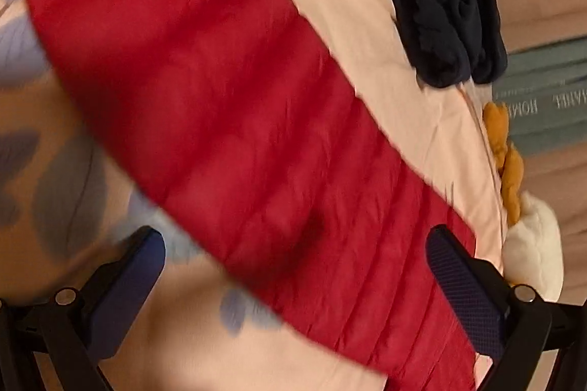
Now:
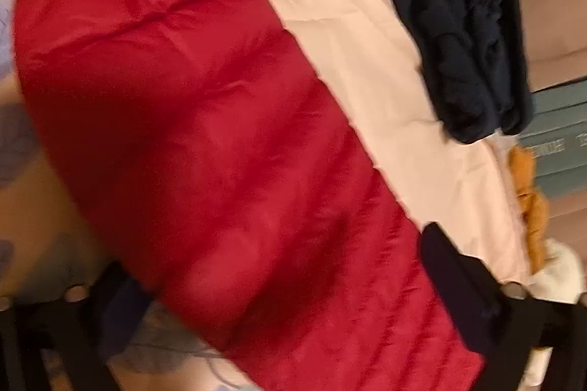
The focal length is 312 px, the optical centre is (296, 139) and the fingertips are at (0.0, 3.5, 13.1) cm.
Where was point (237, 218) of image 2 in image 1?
[233, 126]
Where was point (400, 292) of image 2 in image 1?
[387, 210]
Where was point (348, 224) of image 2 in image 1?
[334, 141]
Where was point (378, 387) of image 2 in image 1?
[375, 307]
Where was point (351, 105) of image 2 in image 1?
[332, 38]
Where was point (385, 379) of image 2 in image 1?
[381, 299]
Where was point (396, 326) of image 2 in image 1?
[386, 245]
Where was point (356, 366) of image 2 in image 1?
[351, 285]
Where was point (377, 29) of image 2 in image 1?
out of view
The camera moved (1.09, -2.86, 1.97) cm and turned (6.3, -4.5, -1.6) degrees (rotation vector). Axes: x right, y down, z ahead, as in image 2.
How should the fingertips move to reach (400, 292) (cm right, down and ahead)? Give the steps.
Match in image 1: (387, 210)
Lens distortion: too large to triangulate
Depth ≈ 18.0 cm
Right of the camera ≈ 6.8 cm
Down from the camera ≈ 10.1 cm
From the fingertips = (right, down, depth) - fingertips = (6.8, 10.1, 18.0) - (0.0, 3.5, 13.1) = (6.8, 6.6, 4.9) cm
Between the fingers? no
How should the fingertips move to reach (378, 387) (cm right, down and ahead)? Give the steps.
Match in image 1: (375, 307)
Lens distortion: too large to triangulate
Depth ≈ 14.6 cm
Right of the camera ≈ 5.2 cm
Down from the camera ≈ 15.7 cm
From the fingertips = (right, down, depth) - fingertips = (5.2, 15.7, 14.6) - (0.0, 3.5, 13.1) = (5.2, 12.2, 1.5) cm
Between the fingers? no
